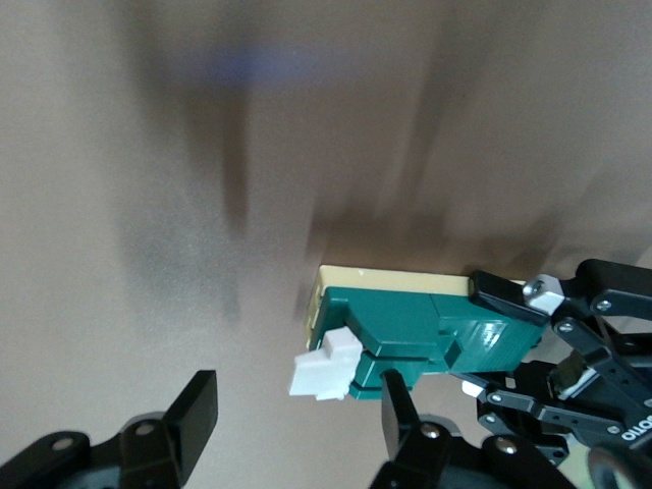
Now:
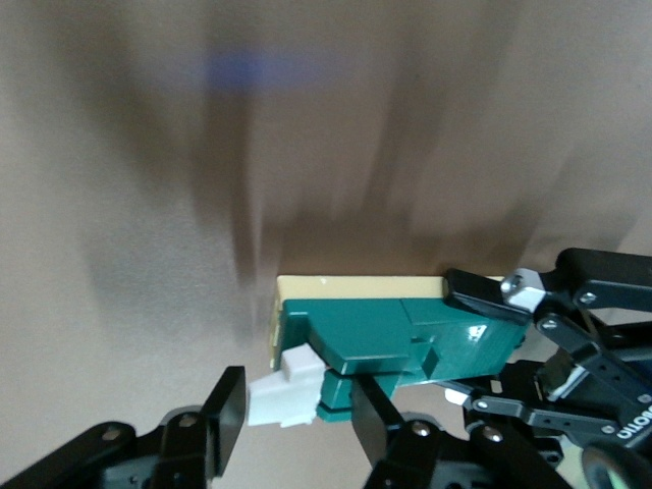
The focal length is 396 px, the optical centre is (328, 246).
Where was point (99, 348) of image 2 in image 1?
[156, 318]
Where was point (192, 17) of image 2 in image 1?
[276, 36]
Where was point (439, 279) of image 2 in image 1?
[465, 279]
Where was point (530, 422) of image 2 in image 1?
[540, 417]
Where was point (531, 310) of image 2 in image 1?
[549, 313]
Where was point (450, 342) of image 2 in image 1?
[472, 337]
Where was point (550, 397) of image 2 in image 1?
[561, 396]
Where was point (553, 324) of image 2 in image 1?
[569, 327]
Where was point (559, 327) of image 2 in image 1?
[575, 330]
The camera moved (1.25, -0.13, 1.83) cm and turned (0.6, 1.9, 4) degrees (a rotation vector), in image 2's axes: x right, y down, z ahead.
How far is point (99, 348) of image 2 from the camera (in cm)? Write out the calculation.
Match in image 1: (156, 318)
Lens distortion: small
Corrected for the turn = (156, 318) rotated by (-0.6, -1.9, -4) degrees = (145, 336)
Shift in x = 145 − 99 = 46 px
Pixels from centre = 145 − 328 = -183 px
Depth = (focal length × move right − pixels from centre × move ahead) / shift = (396 × 1.25 − (-183) × 1.83) / 46 = (495 − (-334.89)) / 46 = 829.89 / 46 = 18.0 cm
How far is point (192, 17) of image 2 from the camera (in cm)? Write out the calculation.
Match in image 1: (276, 36)
Lens distortion: small
Corrected for the turn = (276, 36) rotated by (-0.6, -1.9, -4) degrees = (248, 45)
Shift in x = 248 − 192 = 56 px
Pixels from centre = 248 − 328 = -80 px
Depth = (focal length × move right − pixels from centre × move ahead) / shift = (396 × 1.25 − (-80) × 1.83) / 56 = (495 − (-146.4)) / 56 = 641.4 / 56 = 11.5 cm
